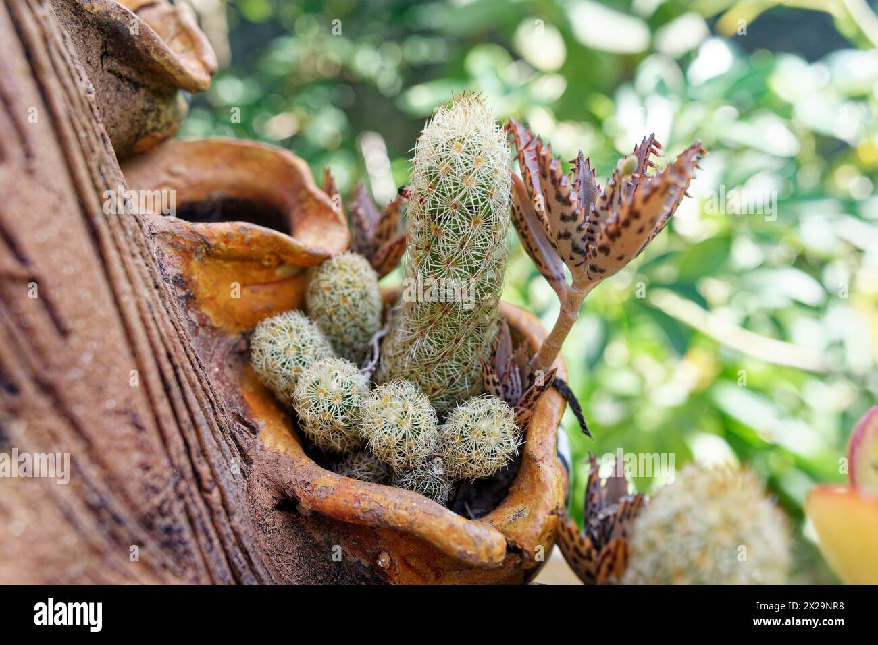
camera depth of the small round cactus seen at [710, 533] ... 18.2 cm
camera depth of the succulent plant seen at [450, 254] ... 22.0 cm
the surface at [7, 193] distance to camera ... 16.4 cm
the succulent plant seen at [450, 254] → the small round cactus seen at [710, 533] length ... 9.7 cm
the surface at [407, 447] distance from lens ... 22.3 cm
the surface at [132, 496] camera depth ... 17.9 cm
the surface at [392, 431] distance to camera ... 22.2 cm
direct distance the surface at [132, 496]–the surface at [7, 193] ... 7.0 cm
